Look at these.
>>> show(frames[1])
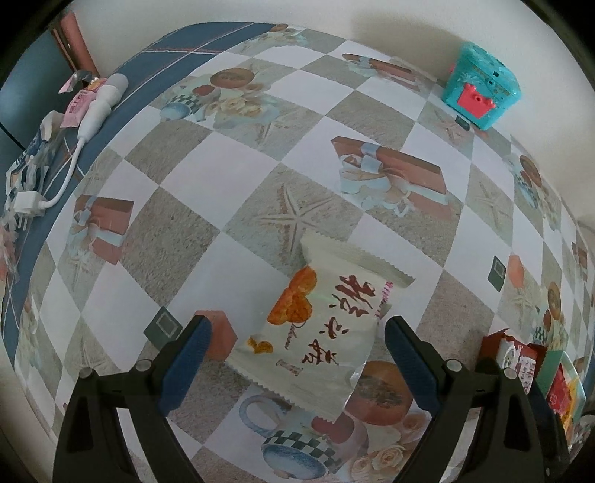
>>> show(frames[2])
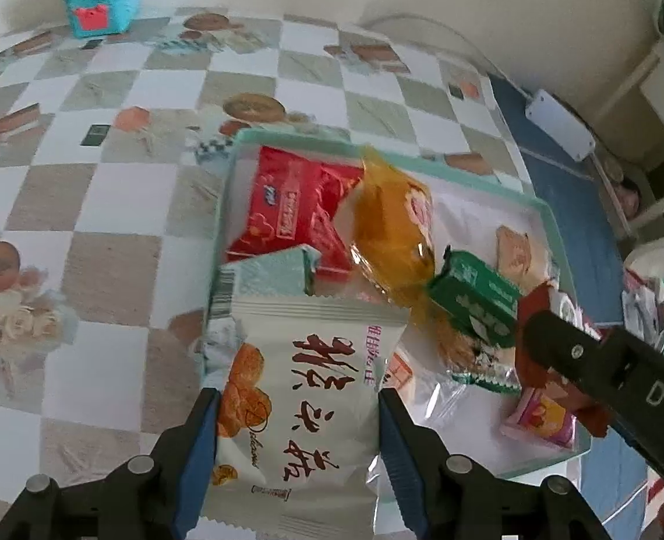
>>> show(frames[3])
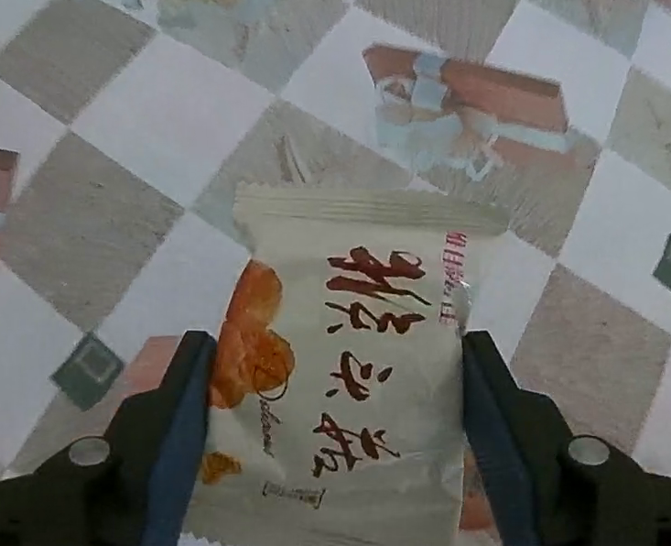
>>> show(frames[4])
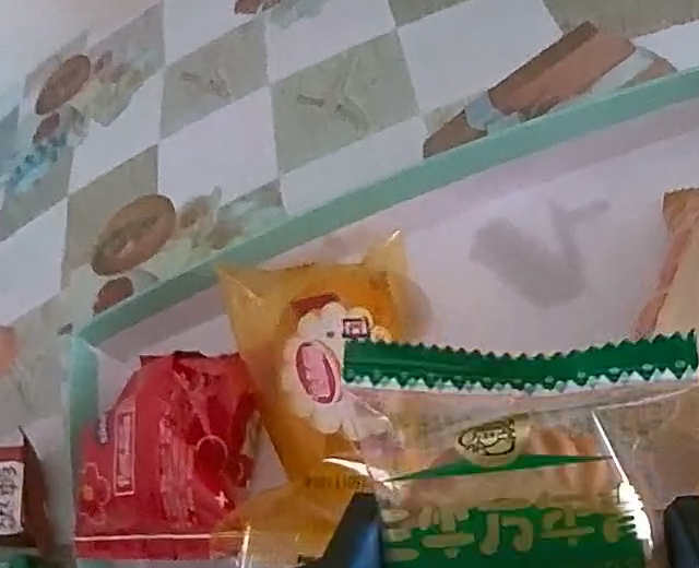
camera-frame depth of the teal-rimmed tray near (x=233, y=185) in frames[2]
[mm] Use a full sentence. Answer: Relative to the camera, the teal-rimmed tray near (x=233, y=185) in frames[2] sits at a depth of 236 millimeters.
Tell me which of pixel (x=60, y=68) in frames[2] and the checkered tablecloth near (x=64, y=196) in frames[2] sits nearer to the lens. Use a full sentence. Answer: Measured from the camera, the closer of pixel (x=60, y=68) in frames[2] and the checkered tablecloth near (x=64, y=196) in frames[2] is the checkered tablecloth near (x=64, y=196) in frames[2].
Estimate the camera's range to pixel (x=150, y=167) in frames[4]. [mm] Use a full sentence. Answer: Pixel (x=150, y=167) in frames[4] has a depth from the camera of 335 millimeters.
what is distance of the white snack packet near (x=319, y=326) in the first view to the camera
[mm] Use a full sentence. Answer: Judging by eye, the white snack packet near (x=319, y=326) in the first view is 104 millimeters from the camera.
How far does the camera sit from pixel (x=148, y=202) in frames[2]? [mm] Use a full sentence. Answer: Pixel (x=148, y=202) in frames[2] is at a depth of 221 millimeters.
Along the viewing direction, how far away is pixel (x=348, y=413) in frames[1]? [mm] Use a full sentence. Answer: Pixel (x=348, y=413) in frames[1] sits 108 millimeters from the camera.
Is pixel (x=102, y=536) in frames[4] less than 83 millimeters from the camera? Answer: No
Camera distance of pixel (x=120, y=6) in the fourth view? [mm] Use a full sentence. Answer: The range from the camera to pixel (x=120, y=6) in the fourth view is 426 millimeters.
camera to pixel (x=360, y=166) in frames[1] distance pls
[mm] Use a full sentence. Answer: Pixel (x=360, y=166) in frames[1] is at a depth of 149 millimeters.
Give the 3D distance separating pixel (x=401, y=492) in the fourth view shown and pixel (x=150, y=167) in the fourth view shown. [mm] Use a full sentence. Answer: The straight-line distance between pixel (x=401, y=492) in the fourth view shown and pixel (x=150, y=167) in the fourth view shown is 272 millimeters.
